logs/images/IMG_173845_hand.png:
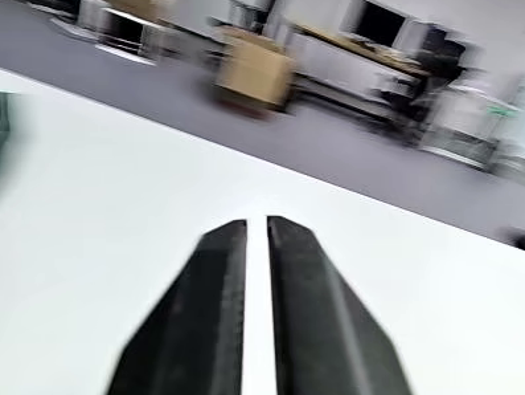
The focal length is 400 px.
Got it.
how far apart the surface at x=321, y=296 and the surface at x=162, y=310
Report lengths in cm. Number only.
2.6
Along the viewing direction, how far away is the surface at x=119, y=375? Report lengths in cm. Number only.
6.2
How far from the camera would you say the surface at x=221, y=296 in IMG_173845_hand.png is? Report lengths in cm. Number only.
6.8
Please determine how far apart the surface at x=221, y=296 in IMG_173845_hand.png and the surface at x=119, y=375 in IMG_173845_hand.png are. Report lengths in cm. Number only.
1.8
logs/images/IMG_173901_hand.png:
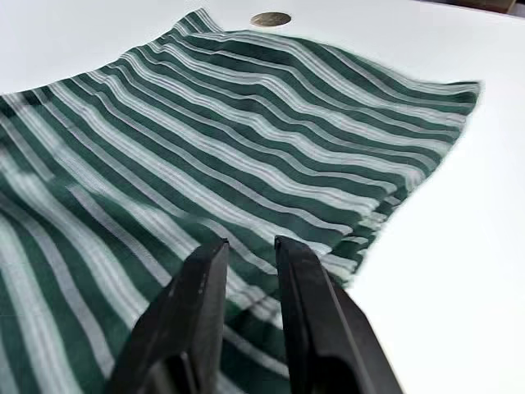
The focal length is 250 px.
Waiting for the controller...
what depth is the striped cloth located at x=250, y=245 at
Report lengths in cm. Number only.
14.1
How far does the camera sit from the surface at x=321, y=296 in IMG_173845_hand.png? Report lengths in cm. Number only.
6.7
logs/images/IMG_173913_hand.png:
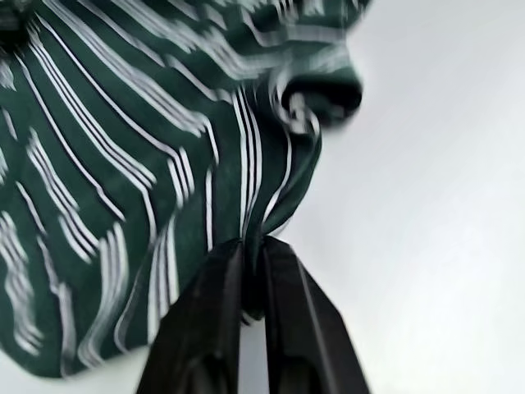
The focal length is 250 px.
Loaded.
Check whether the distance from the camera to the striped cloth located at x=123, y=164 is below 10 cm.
No
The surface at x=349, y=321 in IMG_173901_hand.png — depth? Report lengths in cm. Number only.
6.0
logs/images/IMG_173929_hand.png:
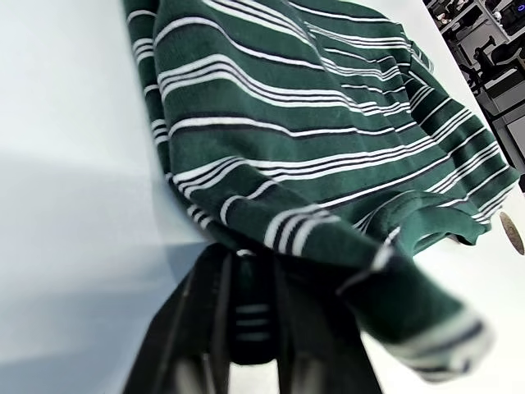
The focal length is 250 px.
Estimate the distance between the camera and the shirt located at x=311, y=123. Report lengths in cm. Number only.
14.7
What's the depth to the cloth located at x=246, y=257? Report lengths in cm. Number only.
8.2
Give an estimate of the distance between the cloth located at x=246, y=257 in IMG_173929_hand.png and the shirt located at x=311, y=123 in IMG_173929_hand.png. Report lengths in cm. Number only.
9.9
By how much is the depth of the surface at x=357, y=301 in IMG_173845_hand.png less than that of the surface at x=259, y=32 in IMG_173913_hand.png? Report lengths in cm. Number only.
9.3
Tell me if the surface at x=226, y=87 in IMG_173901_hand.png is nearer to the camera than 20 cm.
No
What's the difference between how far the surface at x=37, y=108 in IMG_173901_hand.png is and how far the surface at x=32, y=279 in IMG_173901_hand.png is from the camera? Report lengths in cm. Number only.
10.3
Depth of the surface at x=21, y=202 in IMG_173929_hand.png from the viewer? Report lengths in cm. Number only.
8.3
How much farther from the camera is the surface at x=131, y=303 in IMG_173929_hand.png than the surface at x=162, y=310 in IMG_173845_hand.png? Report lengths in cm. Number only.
2.6
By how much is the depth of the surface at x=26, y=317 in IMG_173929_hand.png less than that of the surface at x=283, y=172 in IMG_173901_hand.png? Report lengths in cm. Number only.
9.7
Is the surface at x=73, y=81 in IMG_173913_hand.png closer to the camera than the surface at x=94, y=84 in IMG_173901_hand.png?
Yes
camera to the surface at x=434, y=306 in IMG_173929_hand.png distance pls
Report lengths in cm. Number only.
6.4
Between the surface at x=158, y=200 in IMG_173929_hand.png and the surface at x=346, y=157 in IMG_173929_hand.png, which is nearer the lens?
surface at x=158, y=200 in IMG_173929_hand.png
